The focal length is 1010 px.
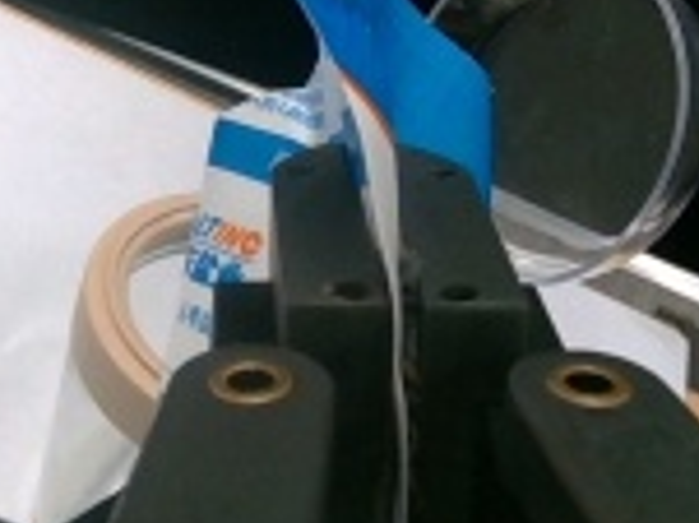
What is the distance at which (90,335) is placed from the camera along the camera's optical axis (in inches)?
8.40

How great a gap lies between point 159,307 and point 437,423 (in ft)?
0.499

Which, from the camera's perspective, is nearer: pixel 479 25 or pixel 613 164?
pixel 613 164

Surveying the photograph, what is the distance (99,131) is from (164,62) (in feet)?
3.839

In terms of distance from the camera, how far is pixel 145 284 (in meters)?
0.233

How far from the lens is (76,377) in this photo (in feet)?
0.739

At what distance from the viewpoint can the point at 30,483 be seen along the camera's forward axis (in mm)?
285

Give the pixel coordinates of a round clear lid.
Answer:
(585, 99)

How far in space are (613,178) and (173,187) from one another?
222 millimetres

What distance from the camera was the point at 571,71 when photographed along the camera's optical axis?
0.240 m

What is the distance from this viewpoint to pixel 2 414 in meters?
0.297

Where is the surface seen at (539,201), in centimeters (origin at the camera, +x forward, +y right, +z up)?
(23.7, 4.4, 1.4)

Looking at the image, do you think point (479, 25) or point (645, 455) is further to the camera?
point (479, 25)

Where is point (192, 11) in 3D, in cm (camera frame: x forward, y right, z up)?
(145.7, -23.2, 36.5)

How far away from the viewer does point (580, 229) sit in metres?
0.225

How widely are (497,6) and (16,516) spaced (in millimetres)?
187

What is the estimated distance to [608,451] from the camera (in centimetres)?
7.1

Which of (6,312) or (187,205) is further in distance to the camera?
(6,312)
